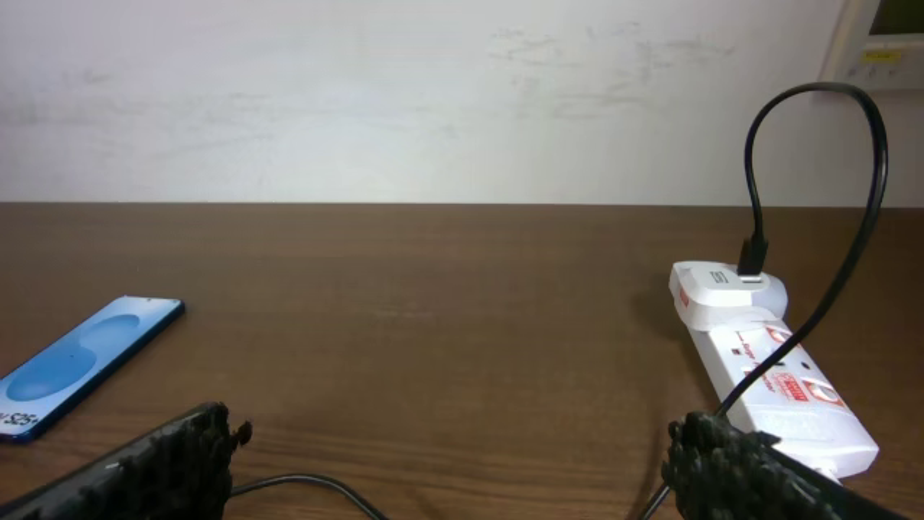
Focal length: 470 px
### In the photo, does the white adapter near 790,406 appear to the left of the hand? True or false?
False.

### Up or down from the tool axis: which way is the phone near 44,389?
Down.

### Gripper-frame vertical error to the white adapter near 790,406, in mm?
Down: 128 mm.

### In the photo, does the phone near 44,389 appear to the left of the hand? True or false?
True.

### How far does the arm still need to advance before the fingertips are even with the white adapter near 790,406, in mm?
Approximately 149 mm.

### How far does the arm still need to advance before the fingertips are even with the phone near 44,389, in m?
Approximately 0.197 m.

